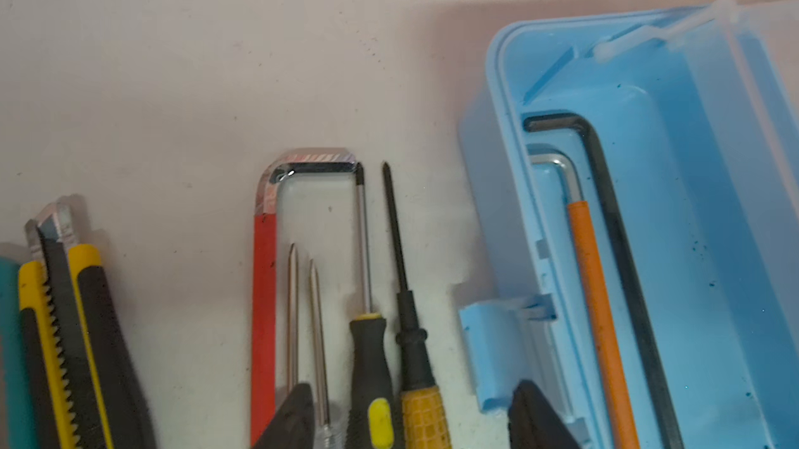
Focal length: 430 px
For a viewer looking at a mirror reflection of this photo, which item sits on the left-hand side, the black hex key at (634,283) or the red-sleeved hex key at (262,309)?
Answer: the black hex key
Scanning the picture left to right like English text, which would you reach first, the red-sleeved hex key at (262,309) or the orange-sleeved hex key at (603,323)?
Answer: the red-sleeved hex key
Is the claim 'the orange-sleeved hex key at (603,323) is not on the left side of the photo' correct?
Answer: yes
